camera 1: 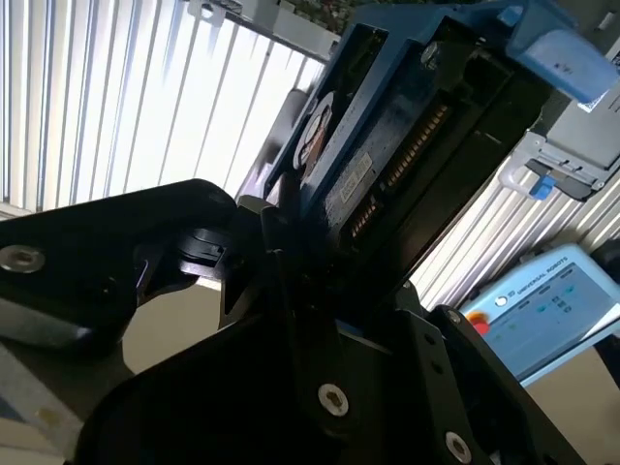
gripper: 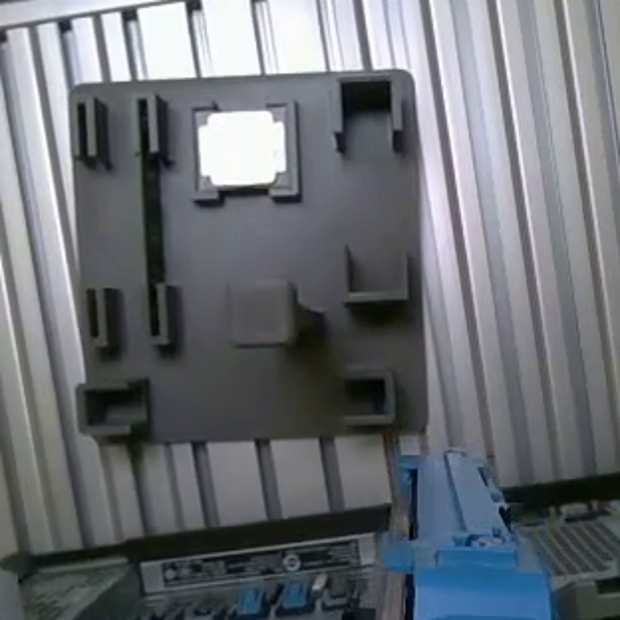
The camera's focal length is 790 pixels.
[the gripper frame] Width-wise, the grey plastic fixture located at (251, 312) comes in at 203 mm.
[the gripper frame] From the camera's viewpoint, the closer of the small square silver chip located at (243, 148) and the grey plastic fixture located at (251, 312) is the grey plastic fixture.
